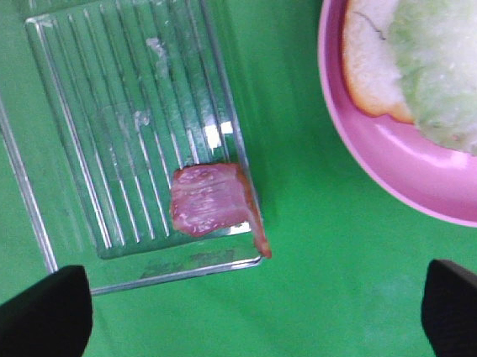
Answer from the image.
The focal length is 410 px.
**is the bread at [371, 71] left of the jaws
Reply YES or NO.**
NO

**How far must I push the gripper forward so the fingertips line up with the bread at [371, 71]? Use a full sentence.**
Along the tool axis, the bread at [371, 71] sits beyond the tool tip by 15.2 centimetres.

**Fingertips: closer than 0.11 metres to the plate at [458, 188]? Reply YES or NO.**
NO

